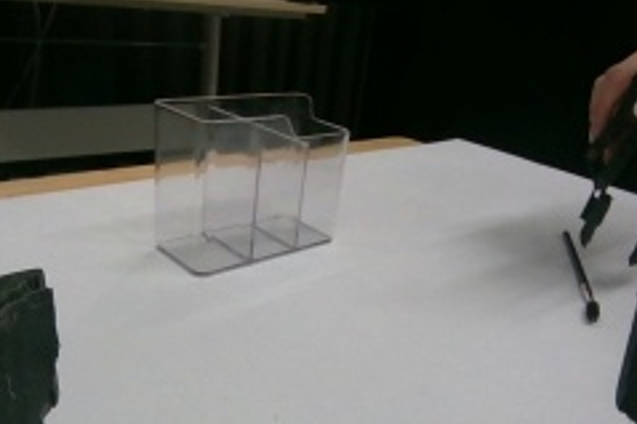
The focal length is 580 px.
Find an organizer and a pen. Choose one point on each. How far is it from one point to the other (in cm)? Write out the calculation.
Organizer: pixel (249, 153), depth ≈ 36.0 cm
Pen: pixel (574, 257), depth ≈ 46.4 cm
Gap in the image plane ≈ 26.3 cm
Depth gap = 46.4 - 36.0 = 10.4 cm
Distance = √(gap in the image plane² + depth gap²) = √(26.3² + 10.4²) = 28.3 cm
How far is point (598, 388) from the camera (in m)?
0.31
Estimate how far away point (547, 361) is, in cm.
33.2
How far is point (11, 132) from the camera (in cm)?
167.8
